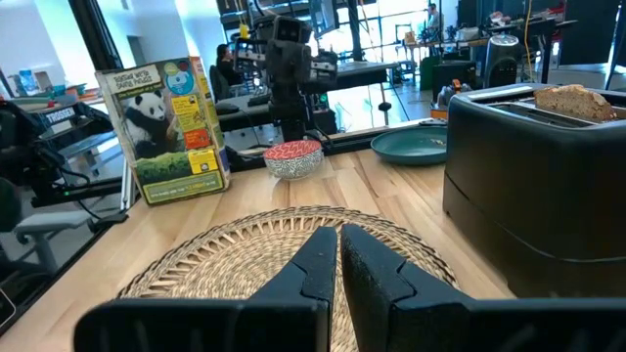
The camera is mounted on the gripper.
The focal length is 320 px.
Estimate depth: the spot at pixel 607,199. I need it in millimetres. 223 millimetres
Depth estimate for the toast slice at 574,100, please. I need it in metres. 0.270 metres
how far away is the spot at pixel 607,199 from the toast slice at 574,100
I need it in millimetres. 97 millimetres
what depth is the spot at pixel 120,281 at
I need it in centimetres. 41.6 centimetres
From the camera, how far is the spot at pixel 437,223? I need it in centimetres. 41.8 centimetres
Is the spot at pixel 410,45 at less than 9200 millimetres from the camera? yes
